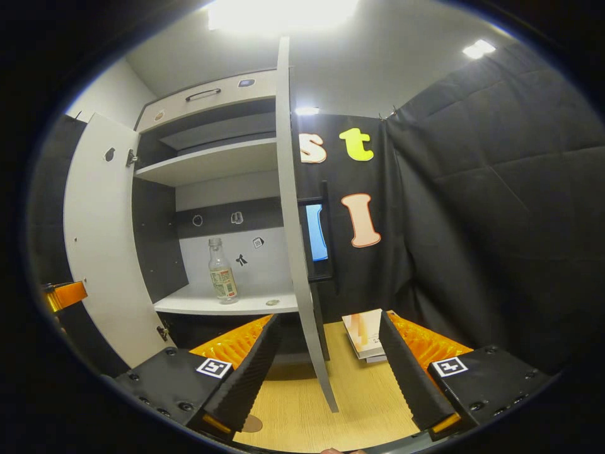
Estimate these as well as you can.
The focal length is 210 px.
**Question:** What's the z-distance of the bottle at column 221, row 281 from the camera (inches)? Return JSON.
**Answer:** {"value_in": 16.9}

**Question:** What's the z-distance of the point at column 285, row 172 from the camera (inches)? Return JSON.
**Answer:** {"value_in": 6.6}

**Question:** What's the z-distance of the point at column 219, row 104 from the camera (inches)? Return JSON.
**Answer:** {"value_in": 15.0}

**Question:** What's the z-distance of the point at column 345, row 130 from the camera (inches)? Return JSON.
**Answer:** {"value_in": 43.3}

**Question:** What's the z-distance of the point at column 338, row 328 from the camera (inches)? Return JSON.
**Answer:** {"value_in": 33.0}

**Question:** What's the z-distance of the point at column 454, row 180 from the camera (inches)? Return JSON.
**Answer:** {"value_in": 25.7}

